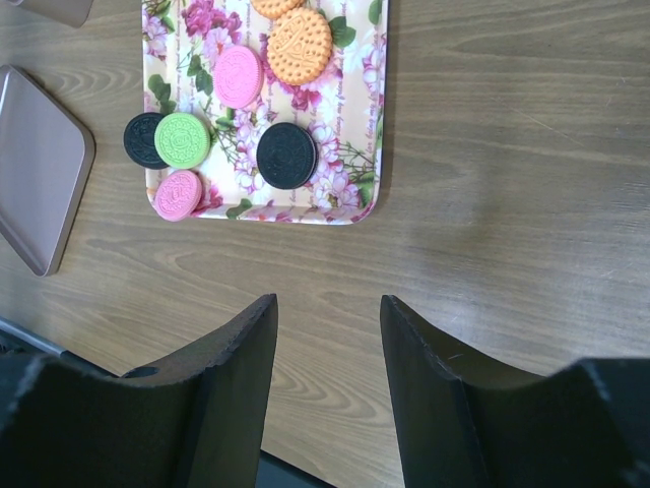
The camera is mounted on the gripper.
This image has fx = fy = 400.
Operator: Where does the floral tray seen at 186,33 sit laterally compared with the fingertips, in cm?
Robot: 11.7 to the left
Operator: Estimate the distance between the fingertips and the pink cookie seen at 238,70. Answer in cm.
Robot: 21.8
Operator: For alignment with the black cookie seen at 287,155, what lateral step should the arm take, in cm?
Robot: 2.8 to the left
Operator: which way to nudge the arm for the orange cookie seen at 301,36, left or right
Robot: left
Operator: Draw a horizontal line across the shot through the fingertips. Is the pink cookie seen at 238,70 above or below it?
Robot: above
